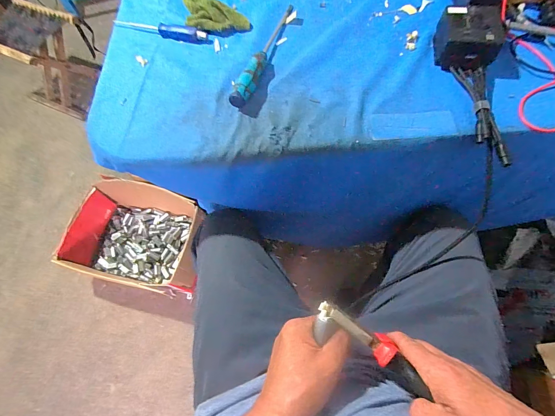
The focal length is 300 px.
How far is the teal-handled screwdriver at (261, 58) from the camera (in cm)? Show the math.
Edge pixels: (289, 5), (237, 108)
Actual size across the view ~ 18.3 cm
Size in the image = sqrt((289 - 237)**2 + (108 - 5)**2) = 115 px
Depth = focal length * actual size / size in the image = 300 * 18.3 / 115 = 47.7 cm
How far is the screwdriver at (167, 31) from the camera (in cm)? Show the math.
Edge pixels: (113, 21), (208, 38)
Actual size across the view ~ 17.0 cm
Size in the image = sqrt((208 - 113)**2 + (38 - 21)**2) = 97 px
Depth = focal length * actual size / size in the image = 300 * 17.0 / 97 = 52.6 cm
